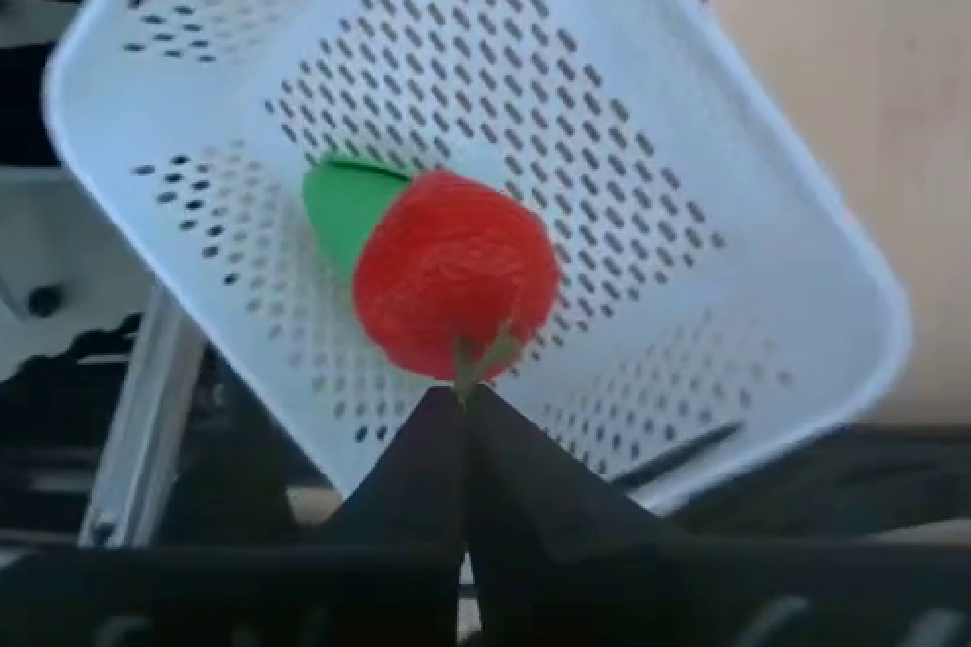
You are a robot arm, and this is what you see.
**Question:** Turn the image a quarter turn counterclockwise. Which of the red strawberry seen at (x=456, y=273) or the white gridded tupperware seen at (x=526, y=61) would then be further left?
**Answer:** the white gridded tupperware

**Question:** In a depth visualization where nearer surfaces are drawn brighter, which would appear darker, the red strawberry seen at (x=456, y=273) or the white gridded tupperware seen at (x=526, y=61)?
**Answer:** the white gridded tupperware

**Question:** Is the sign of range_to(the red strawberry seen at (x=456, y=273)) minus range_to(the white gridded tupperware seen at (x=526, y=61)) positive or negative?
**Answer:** negative

